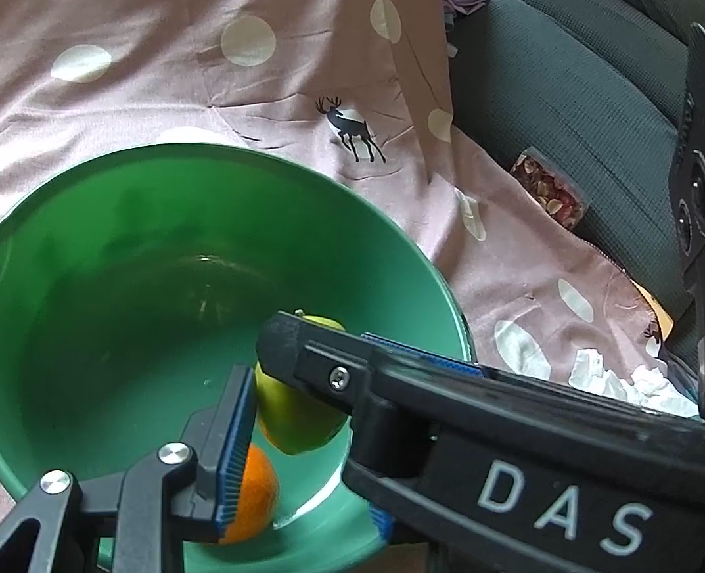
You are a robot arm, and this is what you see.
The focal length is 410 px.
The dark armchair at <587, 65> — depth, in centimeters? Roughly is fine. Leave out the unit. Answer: 55
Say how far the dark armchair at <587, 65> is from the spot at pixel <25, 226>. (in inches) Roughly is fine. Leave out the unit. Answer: 31
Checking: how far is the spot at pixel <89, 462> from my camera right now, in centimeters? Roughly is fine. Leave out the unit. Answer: 13
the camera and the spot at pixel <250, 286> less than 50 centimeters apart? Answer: yes
